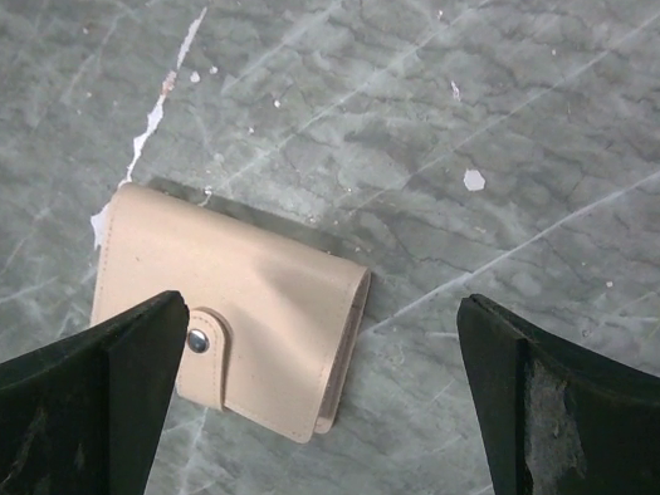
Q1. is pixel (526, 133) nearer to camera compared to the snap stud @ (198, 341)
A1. yes

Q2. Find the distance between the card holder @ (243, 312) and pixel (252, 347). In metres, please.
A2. 0.014

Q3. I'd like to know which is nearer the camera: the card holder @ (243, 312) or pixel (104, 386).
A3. pixel (104, 386)

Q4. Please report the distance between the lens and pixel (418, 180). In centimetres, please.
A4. 17.1

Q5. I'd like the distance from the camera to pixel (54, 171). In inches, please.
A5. 8.8

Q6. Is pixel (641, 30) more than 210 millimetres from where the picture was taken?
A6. no

